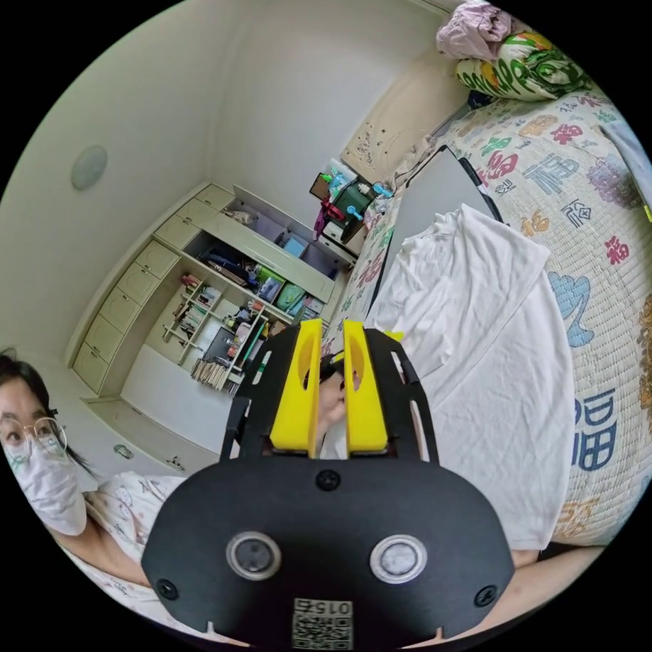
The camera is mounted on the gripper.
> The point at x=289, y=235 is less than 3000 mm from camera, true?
no
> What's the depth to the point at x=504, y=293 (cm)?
That's 29.8 cm.
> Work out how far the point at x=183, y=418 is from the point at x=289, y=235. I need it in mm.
Around 3944 mm, point to point.
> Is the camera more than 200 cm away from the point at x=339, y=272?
yes
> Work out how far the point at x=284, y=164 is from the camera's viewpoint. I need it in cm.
Depth: 252.8 cm.
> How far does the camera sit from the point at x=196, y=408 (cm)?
The camera is 282.8 cm from the point at x=196, y=408.
